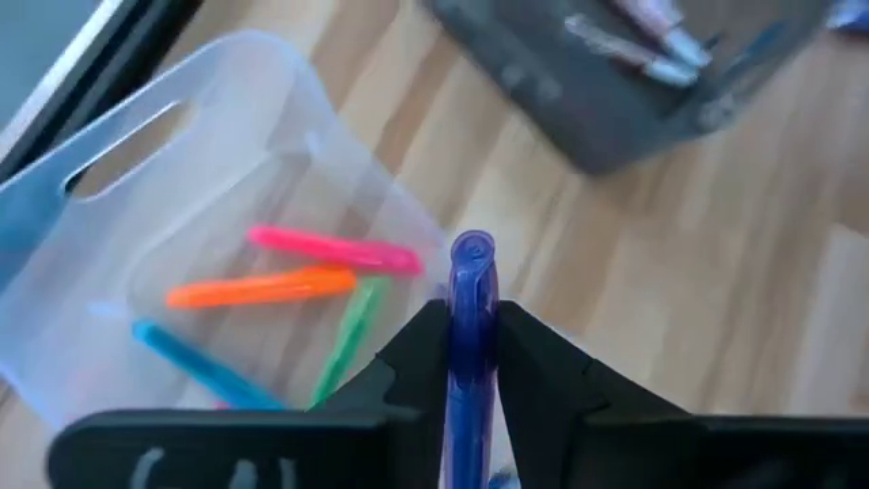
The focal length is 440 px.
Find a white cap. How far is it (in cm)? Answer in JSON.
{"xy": [680, 42], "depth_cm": 25.6}
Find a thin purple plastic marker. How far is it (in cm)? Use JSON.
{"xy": [471, 273], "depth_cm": 9.5}
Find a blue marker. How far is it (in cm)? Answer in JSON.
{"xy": [224, 382], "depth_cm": 20.0}
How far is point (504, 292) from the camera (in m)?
0.234
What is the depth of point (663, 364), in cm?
24.2
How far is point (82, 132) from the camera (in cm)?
20.4
